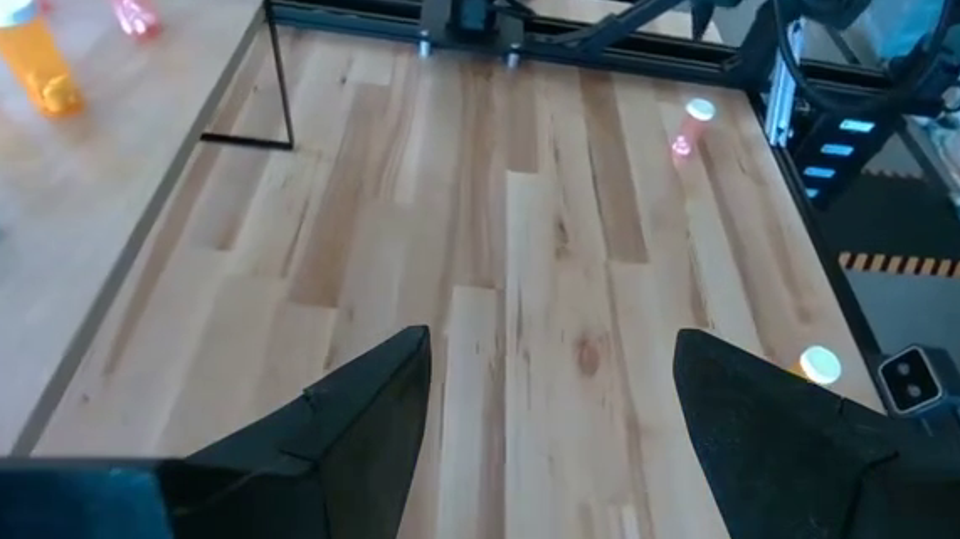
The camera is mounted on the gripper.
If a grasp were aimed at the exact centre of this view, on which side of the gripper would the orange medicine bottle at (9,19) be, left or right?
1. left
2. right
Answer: 1
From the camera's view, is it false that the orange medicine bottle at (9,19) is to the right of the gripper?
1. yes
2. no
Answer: 1
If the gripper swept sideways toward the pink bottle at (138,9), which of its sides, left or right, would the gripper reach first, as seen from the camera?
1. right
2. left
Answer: 1
